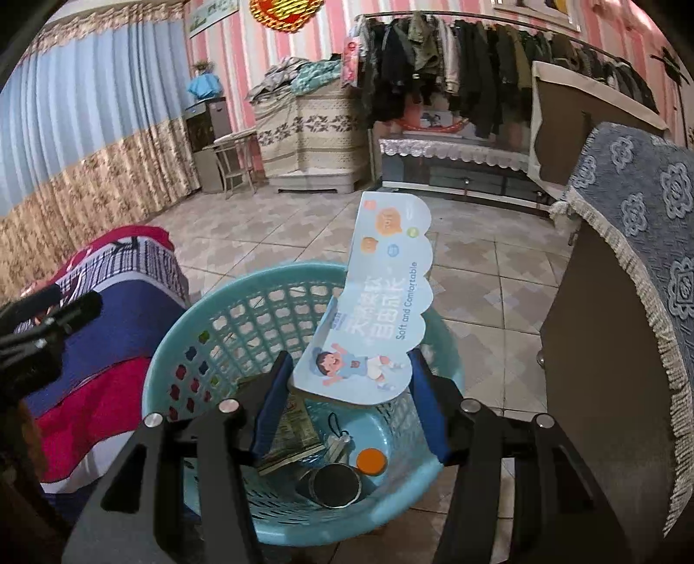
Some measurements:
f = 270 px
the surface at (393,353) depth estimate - 11.6 centimetres
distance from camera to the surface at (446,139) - 150.0 centimetres
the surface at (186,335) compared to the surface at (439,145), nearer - the surface at (186,335)
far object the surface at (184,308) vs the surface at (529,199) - the surface at (529,199)
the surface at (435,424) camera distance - 7.3 centimetres
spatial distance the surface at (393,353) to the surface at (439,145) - 169.3 centimetres
